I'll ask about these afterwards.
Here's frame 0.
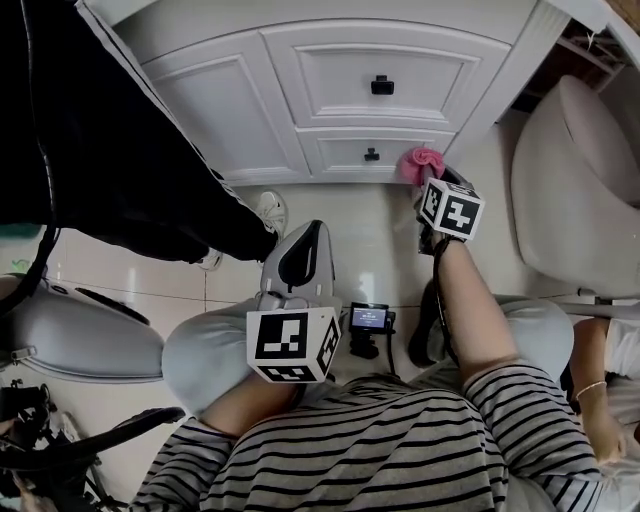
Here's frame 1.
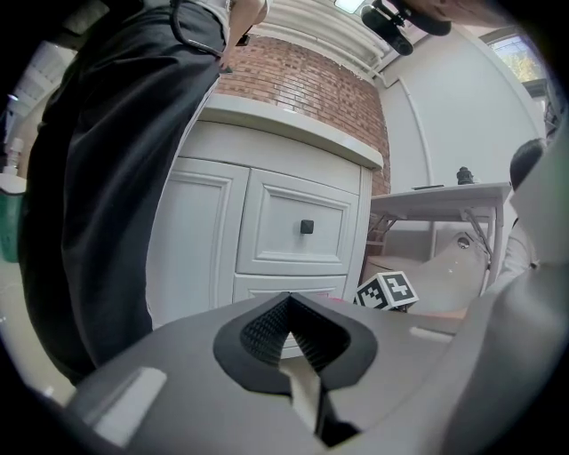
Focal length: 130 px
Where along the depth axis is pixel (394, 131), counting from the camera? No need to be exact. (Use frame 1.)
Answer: approx. 99 centimeters
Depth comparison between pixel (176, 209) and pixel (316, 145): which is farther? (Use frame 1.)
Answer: pixel (316, 145)
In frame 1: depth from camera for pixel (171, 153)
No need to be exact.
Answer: approx. 14 centimeters
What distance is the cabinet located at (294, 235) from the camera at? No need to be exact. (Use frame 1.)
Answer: approx. 30 centimeters
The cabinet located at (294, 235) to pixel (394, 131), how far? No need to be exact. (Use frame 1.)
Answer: approx. 163 centimeters
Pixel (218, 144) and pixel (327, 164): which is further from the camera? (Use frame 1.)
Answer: pixel (327, 164)
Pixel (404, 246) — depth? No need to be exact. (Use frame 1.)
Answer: approx. 88 centimeters
